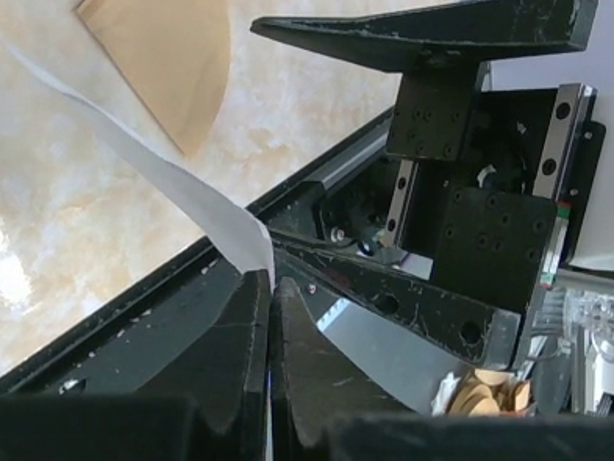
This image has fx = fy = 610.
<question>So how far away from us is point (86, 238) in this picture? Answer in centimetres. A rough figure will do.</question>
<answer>~35 centimetres</answer>
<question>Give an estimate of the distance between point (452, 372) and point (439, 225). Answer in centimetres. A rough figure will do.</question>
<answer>~58 centimetres</answer>
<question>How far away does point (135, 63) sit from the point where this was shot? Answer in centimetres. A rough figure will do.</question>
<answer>~35 centimetres</answer>
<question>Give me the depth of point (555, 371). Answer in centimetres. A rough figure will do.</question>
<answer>~181 centimetres</answer>
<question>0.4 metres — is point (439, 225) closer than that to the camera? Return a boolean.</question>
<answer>true</answer>
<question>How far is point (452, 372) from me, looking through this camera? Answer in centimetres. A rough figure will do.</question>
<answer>~81 centimetres</answer>
